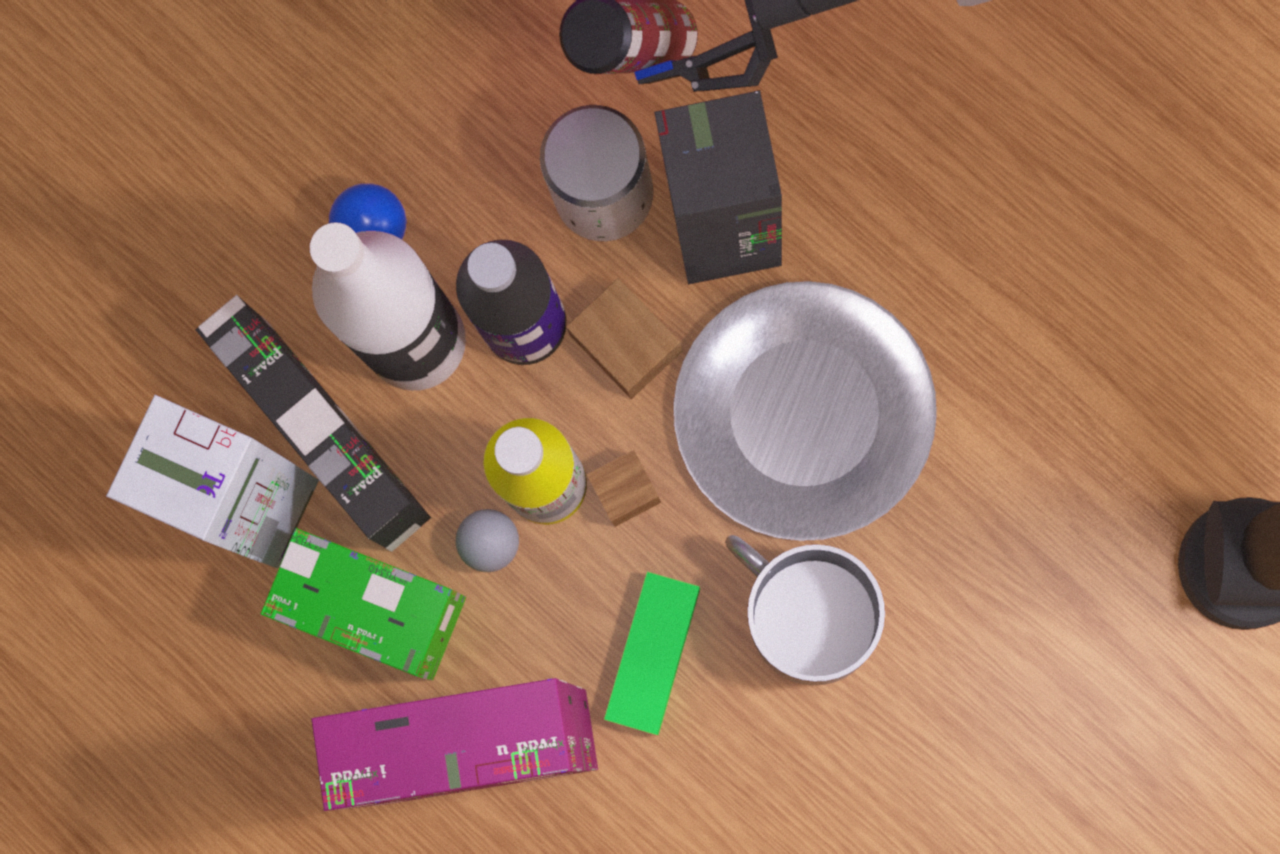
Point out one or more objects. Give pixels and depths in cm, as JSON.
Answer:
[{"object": "can", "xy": [626, 34], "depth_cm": 148.3}, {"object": "bottle", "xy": [535, 471], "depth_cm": 146.9}]

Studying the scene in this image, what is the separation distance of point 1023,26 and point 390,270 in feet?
1.766

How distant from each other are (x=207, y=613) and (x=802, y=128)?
565 mm

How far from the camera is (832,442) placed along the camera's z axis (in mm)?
1614

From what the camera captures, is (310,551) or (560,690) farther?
(310,551)

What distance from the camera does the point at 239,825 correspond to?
63.11 inches

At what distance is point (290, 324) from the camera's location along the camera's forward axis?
165.6cm

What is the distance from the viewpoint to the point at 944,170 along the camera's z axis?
1.643m

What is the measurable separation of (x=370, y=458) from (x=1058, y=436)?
494mm

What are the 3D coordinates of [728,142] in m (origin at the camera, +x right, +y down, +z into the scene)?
(0.057, -0.184, 1.442)

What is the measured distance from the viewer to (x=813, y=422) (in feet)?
5.304

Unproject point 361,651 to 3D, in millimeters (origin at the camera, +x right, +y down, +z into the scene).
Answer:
(-193, 155, 1539)

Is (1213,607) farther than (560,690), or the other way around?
(1213,607)

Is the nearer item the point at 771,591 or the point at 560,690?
the point at 560,690

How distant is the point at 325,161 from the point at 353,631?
368 millimetres

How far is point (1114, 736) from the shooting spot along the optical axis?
5.164 feet

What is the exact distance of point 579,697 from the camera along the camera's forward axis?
1.534 meters

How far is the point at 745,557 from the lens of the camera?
152.9 cm
